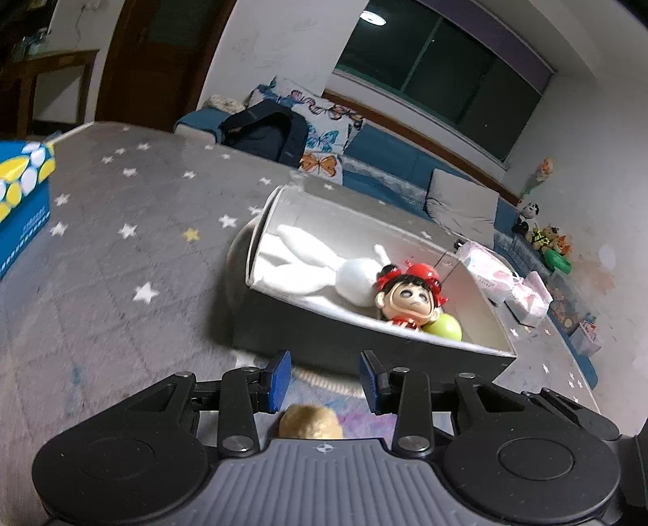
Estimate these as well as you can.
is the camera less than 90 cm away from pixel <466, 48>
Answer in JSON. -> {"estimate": false}
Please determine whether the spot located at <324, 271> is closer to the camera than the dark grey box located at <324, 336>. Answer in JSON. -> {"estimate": false}
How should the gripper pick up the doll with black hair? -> Grip it gently around the body or head and lift it straight up so it clears the sides of the box.
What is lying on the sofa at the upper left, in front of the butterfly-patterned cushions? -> A dark backpack
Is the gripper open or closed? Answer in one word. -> Open
